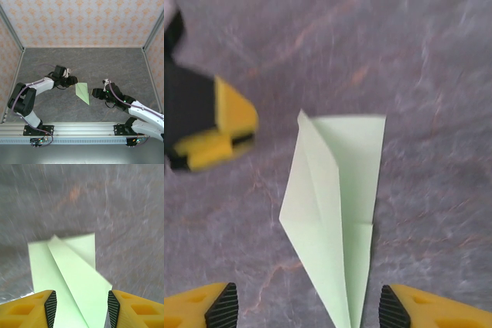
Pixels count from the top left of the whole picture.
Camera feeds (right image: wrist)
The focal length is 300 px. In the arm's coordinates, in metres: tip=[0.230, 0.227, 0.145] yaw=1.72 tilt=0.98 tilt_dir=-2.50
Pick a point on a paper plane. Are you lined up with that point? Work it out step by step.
Paper plane: pixel (335, 224)
Where the gripper would land if lowered straight down: (430, 297)
Gap right in the picture ≈ -0.068 m
Gap up in the picture ≈ 0.058 m
Picture right, in the arm's axes = (cos(yaw), sin(yaw)) = (cos(1.72), sin(1.72)) = (-0.149, 0.989)
Picture up, in the arm's axes = (-sin(yaw), cos(yaw)) = (-0.989, -0.149)
Move = gap right * picture right + gap up * picture up = -0.068 * (-0.149, 0.989) + 0.058 * (-0.989, -0.149) = (-0.047, -0.076) m
Target = tip + move = (0.230, 0.227) + (-0.047, -0.076) = (0.183, 0.151) m
Distance to move = sqrt((-0.047)^2 + (-0.076)^2) = 0.089 m
Lined up (within 0.02 m)? 0.089 >= 0.02, so no
